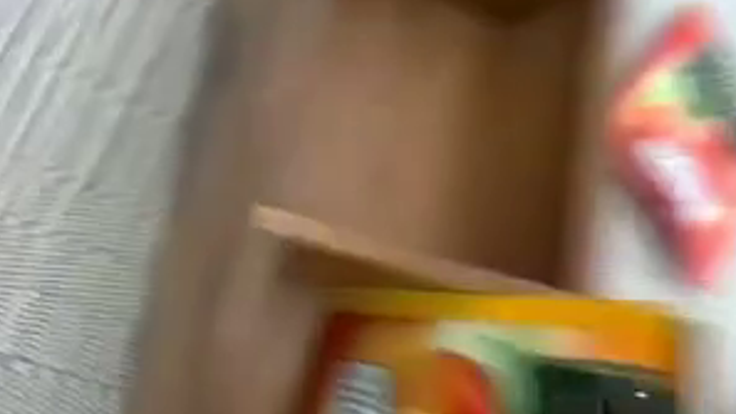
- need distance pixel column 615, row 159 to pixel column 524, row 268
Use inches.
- Close to 2.7 inches.
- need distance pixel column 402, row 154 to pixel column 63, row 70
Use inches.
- Close to 2.8 inches.
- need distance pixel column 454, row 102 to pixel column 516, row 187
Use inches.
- Close to 1.1 inches.
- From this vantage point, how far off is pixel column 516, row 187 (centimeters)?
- I'd estimate 19.3 centimeters.
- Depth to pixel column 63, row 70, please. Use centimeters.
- I'd estimate 17.1 centimeters.
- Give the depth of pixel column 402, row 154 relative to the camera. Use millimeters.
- Maybe 197 millimeters.
